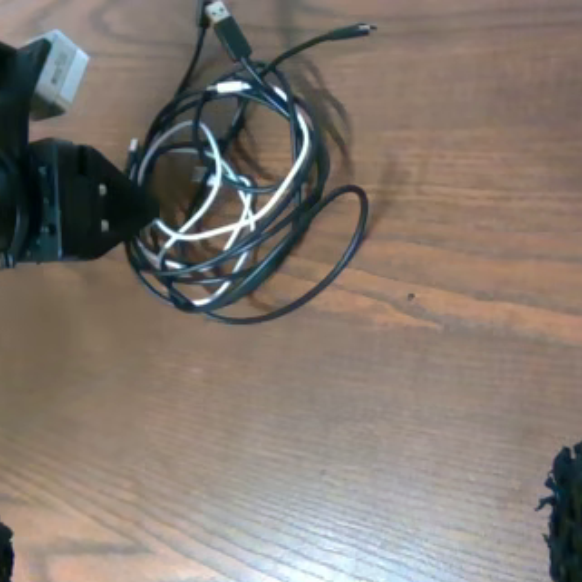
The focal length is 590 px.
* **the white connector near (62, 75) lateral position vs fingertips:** left: 11.2 centimetres
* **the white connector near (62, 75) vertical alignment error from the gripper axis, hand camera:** up: 6.1 centimetres
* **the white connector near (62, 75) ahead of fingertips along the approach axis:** 29.2 centimetres
